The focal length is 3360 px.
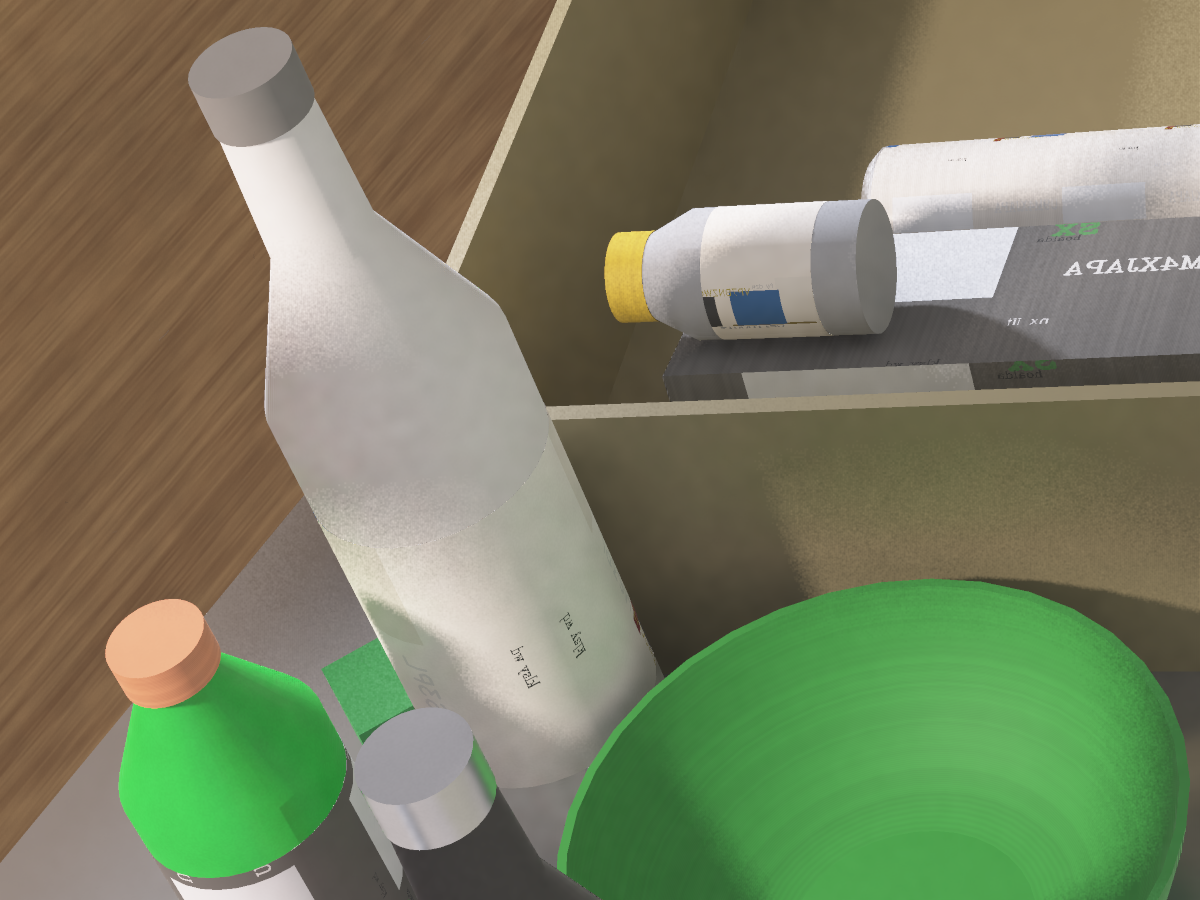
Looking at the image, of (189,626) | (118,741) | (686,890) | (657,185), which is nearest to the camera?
(189,626)

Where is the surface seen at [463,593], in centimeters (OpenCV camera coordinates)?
(-4.0, 4.2, 98.8)

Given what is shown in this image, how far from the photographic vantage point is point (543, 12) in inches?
64.18

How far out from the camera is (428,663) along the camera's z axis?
1.013 m

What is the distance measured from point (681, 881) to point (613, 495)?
0.124 meters

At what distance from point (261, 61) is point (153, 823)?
225mm

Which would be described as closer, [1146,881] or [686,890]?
[1146,881]

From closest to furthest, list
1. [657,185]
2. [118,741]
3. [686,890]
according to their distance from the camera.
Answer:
[686,890] < [118,741] < [657,185]

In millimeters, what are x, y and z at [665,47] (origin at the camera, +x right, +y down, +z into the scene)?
(25, -154, 1286)

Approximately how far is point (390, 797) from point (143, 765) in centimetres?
19.5

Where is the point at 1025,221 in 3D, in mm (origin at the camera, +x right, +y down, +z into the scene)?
(147, -79, 1159)

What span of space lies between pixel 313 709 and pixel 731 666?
5.46 inches

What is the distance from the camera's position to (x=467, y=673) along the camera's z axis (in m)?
1.011

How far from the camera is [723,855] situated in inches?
40.72

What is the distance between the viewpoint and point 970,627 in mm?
1030

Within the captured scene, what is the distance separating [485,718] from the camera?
1.025 m

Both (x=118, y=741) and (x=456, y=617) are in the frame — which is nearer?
(x=456, y=617)

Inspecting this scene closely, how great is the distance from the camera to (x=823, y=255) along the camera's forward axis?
106.1cm

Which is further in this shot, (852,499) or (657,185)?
(657,185)

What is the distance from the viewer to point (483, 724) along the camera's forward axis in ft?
3.370

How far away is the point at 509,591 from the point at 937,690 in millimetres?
144

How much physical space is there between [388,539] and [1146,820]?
0.771ft

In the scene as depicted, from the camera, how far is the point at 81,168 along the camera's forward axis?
1402mm
